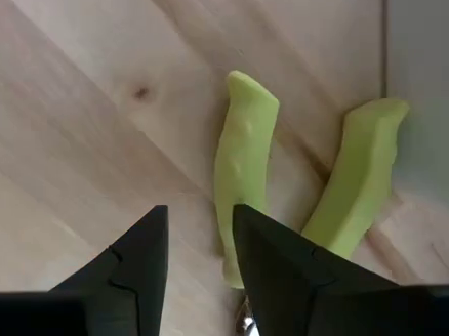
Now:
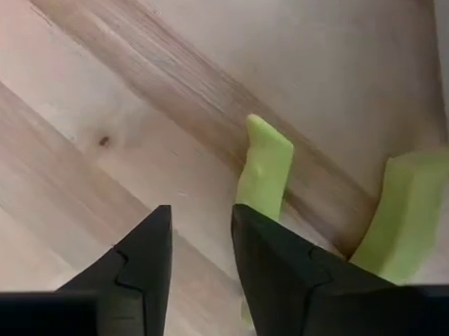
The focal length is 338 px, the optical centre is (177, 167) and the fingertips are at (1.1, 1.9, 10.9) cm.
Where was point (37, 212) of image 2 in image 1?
[44, 174]
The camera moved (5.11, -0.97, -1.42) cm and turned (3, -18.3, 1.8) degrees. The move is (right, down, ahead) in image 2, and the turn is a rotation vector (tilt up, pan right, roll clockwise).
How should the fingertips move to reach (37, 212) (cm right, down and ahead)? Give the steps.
In image 1: (44, 174)
Lens distortion: small
With the camera's turn undone = (44, 174) rotated by (-3, 18.3, -1.8) degrees = (159, 193)
Shift in x = 159 - 37 = 122 px
Pixels from centre = 159 - 177 = -18 px
Depth = (focal length × move right - pixels from centre × move ahead) / shift = (338 × 5.11 - (-18) × (-1.42)) / 122 = (1727.18 - 25.56) / 122 = 1701.62 / 122 = 13.9 cm
Right of the camera = (x - centre x) × depth / focal length = (37 - 177) × 13.9 / 338 = -5.8 cm
Down from the camera = (y - centre y) × depth / focal length = (212 - 167) × 13.9 / 338 = 1.9 cm
From the fingertips = (right, down, depth) - fingertips = (-5.8, 1.9, 13.9) - (1.1, 1.9, 10.9) = (-6.9, 0.0, 3.0) cm
Between the fingers? no
